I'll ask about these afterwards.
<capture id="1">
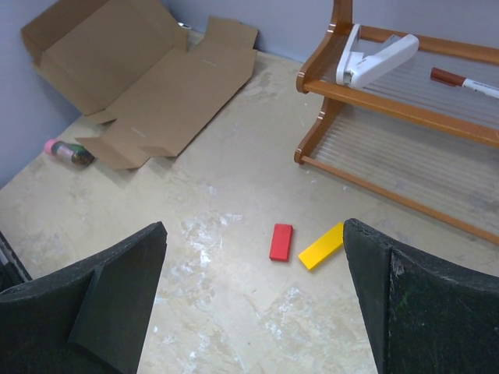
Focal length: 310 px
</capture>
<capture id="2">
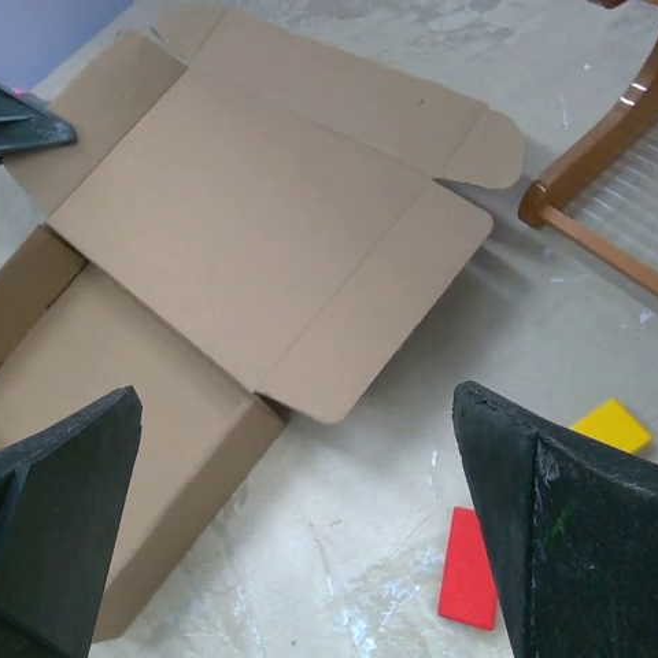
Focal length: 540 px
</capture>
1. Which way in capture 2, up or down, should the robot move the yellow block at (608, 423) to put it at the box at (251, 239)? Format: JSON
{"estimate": "up"}
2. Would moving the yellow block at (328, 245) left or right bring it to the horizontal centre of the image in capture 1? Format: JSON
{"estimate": "left"}
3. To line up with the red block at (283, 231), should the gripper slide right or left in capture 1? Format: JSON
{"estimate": "right"}
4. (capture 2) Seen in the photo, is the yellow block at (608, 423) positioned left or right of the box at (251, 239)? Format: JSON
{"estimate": "right"}
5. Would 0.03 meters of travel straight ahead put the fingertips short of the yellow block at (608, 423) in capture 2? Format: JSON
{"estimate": true}
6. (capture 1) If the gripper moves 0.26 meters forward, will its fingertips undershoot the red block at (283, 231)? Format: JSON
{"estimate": false}
